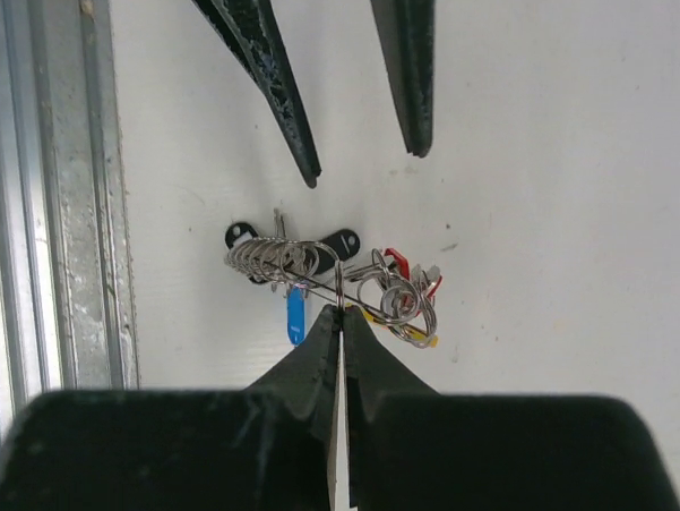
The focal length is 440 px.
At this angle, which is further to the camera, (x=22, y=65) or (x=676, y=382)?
(x=676, y=382)

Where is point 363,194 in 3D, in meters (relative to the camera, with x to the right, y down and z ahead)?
(0.018, -0.045, 0.328)

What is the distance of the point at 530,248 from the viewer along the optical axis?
0.36 metres

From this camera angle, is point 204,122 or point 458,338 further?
point 458,338

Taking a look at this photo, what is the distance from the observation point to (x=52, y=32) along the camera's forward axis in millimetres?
288

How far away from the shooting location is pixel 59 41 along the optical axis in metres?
0.29

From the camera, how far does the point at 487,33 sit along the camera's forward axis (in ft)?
1.11

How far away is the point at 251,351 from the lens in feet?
1.05

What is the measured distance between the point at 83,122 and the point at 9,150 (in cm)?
4.8

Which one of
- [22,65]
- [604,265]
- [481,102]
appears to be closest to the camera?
[22,65]

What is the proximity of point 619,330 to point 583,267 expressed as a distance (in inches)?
2.67

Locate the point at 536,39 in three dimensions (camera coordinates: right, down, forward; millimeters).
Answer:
(157, -173, 348)

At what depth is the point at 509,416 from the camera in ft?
0.11

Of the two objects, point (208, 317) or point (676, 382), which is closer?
point (208, 317)

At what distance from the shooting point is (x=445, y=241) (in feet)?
1.12

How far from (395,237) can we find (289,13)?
0.18m

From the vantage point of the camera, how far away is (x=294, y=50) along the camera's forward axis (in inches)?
12.33

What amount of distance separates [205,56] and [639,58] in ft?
1.16

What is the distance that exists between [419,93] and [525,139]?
0.917ft

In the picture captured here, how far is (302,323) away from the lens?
0.32m

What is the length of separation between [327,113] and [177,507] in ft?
1.03

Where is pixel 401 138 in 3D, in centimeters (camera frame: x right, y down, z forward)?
(4.6, -8.8, 33.1)

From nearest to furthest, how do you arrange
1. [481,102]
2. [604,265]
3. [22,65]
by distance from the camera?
[22,65] → [481,102] → [604,265]
